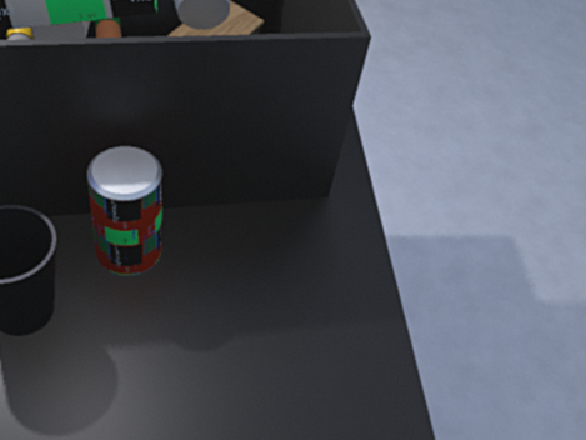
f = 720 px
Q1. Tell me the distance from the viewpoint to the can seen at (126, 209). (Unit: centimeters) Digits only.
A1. 63.3

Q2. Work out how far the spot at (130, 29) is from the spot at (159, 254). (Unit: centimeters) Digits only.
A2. 36.2

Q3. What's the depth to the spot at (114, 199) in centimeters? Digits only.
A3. 62.2

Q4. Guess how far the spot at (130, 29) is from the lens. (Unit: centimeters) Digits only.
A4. 93.3

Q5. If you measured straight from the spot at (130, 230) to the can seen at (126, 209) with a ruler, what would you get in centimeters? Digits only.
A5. 3.0

